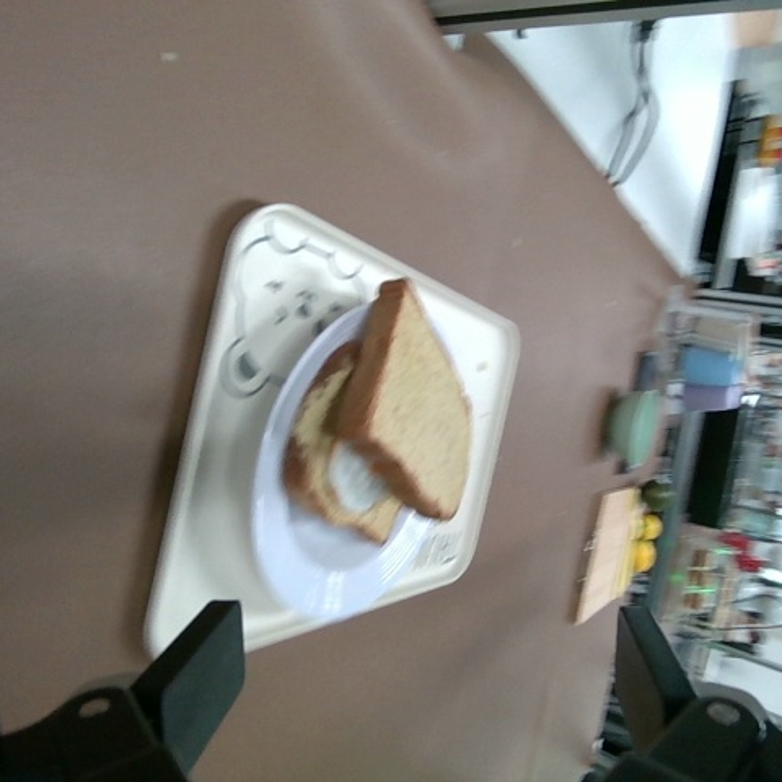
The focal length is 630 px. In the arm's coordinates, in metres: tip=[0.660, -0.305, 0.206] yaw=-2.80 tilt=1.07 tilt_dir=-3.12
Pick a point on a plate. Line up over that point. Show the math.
Plate: at (326, 574)
Where the gripper would land: (6, 465)
Error right in the image ≈ 0.164 m
Error up in the image ≈ -0.158 m
Image right, in the arm's axes = (cos(yaw), sin(yaw)) = (cos(-2.80), sin(-2.80)) = (-0.942, -0.335)
Image up, in the arm's axes = (-sin(yaw), cos(yaw)) = (0.335, -0.942)
Move = error right · image right + error up · image up = 0.164 · (-0.942, -0.335) + (-0.158) · (0.335, -0.942) = (-0.207, 0.094) m
New position = tip + move = (0.660, -0.305) + (-0.207, 0.094) = (0.453, -0.211) m
Distance to move = √((-0.207)² + 0.094²) = 0.227 m
Already lined up (within 0.02 m)? 0.227 ≥ 0.02, so no
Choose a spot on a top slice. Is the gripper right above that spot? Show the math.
Top slice: at (403, 419)
Where the gripper would land: (6, 465)
Error right in the image ≈ 0.179 m
Error up in the image ≈ -0.033 m (measured in the arm's xy plane; from this camera angle, the point appears above the landing spot)
Image right, in the arm's axes = (cos(yaw), sin(yaw)) = (cos(-2.80), sin(-2.80)) = (-0.942, -0.335)
Image up, in the arm's axes = (-sin(yaw), cos(yaw)) = (0.335, -0.942)
Move = error right · image right + error up · image up = 0.179 · (-0.942, -0.335) + (-0.033) · (0.335, -0.942) = (-0.180, -0.029) m
New position = tip + move = (0.660, -0.305) + (-0.180, -0.029) = (0.480, -0.334) m
Distance to move = √((-0.180)² + (-0.029)²) = 0.182 m
Lined up (within 0.02 m)? 0.182 ≥ 0.02, so no
